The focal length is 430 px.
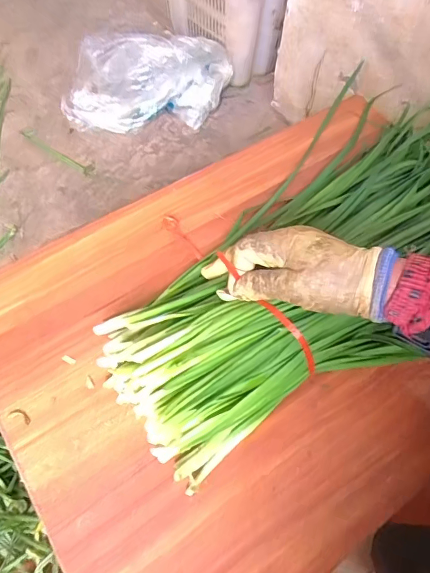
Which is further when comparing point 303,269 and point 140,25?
point 140,25

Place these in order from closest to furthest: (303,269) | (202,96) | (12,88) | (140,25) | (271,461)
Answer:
(303,269)
(271,461)
(202,96)
(12,88)
(140,25)

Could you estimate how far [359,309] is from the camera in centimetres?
31.6

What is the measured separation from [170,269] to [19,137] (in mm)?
726

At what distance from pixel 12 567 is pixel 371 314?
0.557m

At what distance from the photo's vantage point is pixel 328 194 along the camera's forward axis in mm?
462

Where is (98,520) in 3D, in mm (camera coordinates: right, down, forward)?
(-91, 184, 339)

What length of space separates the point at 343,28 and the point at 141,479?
0.754m

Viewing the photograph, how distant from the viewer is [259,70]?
3.453 feet

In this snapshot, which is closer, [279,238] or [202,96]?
[279,238]

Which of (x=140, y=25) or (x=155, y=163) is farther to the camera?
(x=140, y=25)

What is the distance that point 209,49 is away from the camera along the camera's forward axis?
0.909m

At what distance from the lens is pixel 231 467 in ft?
1.176

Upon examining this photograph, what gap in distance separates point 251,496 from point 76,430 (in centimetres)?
15.6

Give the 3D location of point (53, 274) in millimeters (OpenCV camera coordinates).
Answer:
(-165, -13, 442)

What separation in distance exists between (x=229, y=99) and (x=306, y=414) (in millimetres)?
841

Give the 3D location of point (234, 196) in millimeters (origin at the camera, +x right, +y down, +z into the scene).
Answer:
(22, -102, 492)

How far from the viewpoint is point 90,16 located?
121.3 centimetres

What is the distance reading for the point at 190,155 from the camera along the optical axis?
37.27 inches

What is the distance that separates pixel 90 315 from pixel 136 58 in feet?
2.217

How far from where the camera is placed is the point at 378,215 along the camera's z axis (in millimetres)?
433

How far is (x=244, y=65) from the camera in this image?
101.1cm

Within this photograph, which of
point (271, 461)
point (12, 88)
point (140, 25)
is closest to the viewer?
point (271, 461)
